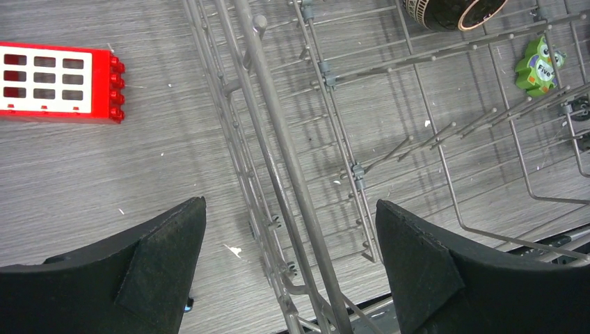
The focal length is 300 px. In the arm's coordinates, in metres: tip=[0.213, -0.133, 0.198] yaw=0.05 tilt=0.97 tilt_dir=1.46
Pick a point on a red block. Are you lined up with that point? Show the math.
Red block: at (62, 81)
Where the gripper would land if lowered straight down: (253, 198)
Offset right in the image ≈ -0.174 m
Offset up in the image ≈ 0.104 m
Image right, in the arm's axes = (cos(yaw), sin(yaw)) = (cos(0.05), sin(0.05)) = (0.999, 0.050)
Image up, in the arm's axes = (-sin(yaw), cos(yaw)) = (-0.050, 0.999)
Move = offset right × image right + offset up × image up = -0.174 × (0.999, 0.050) + 0.104 × (-0.050, 0.999) = (-0.179, 0.095) m
Goal = tip + move = (0.213, -0.133) + (-0.179, 0.095) = (0.034, -0.038) m
Distance to move = √((-0.179)² + 0.095²) = 0.203 m
Lined up (within 0.02 m)? 0.203 ≥ 0.02, so no
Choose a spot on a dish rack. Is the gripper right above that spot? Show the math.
Dish rack: at (380, 66)
Where the gripper would land if lowered straight down: (253, 198)
Offset right in the image ≈ 0.150 m
Offset up in the image ≈ 0.161 m
Image right, in the arm's axes = (cos(yaw), sin(yaw)) = (cos(0.05), sin(0.05)) = (0.999, 0.050)
Image up, in the arm's axes = (-sin(yaw), cos(yaw)) = (-0.050, 0.999)
Move = offset right × image right + offset up × image up = 0.150 × (0.999, 0.050) + 0.161 × (-0.050, 0.999) = (0.142, 0.168) m
Goal = tip + move = (0.213, -0.133) + (0.142, 0.168) = (0.355, 0.035) m
Distance to move = √(0.142² + 0.168²) = 0.220 m
Lined up (within 0.02 m)? 0.220 ≥ 0.02, so no
